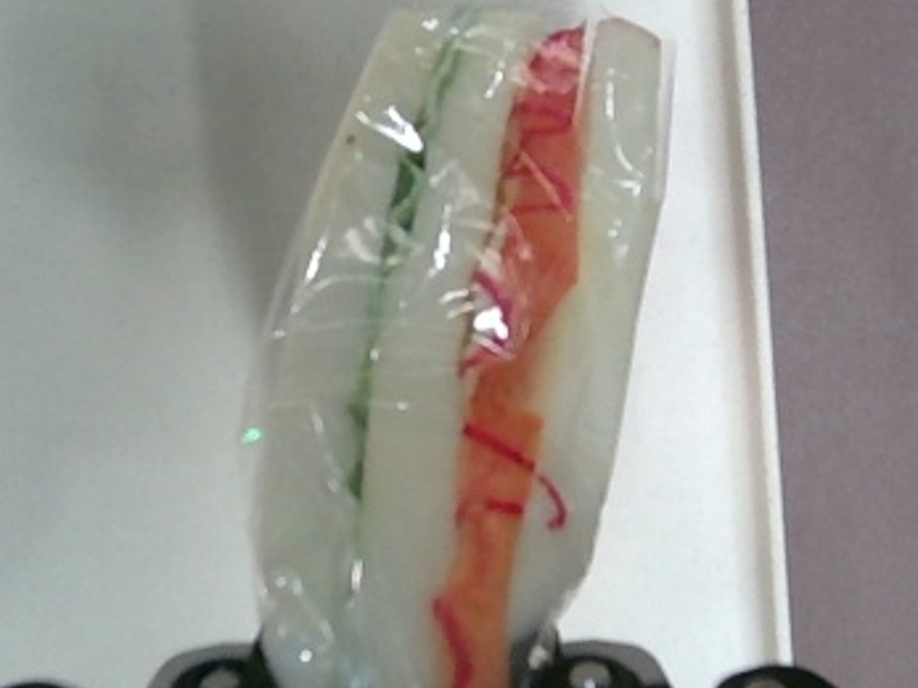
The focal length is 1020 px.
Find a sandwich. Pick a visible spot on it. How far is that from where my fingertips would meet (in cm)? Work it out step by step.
Where the fingertips would meet: at (423, 590), depth ≈ 15.5 cm
Sandwich: at (453, 400), depth ≈ 12.9 cm
Ahead = object depth - fingertip depth = 12.9 - 15.5 = -2.6 cm
Right of the fingertips ≈ 0.5 cm
Down from the fingertips ≈ -3.3 cm
Total distance = √(ahead² + right² + down²) = √((-2.6)² + 0.5² + (-3.3)²) = 4.2 cm
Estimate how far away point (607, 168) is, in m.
0.15
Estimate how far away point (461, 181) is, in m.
0.15
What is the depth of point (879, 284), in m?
0.24
